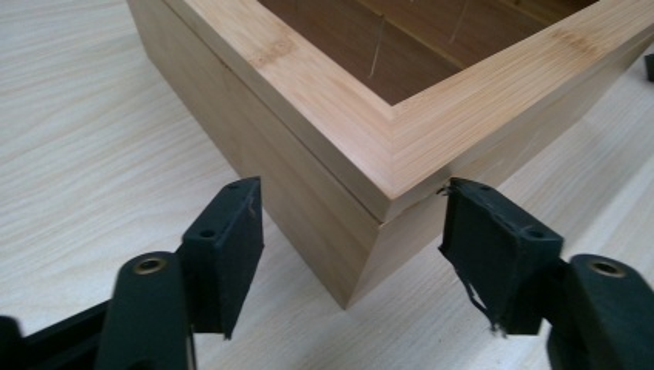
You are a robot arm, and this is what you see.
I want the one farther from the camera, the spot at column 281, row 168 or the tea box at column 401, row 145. The spot at column 281, row 168 is further.
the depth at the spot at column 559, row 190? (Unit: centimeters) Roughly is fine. That's 20 cm.
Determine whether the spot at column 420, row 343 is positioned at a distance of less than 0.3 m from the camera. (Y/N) Y
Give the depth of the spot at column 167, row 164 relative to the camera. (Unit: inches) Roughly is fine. The depth is 8 in.
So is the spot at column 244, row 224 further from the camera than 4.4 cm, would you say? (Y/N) Y
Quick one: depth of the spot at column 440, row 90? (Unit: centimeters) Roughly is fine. Its depth is about 9 cm.
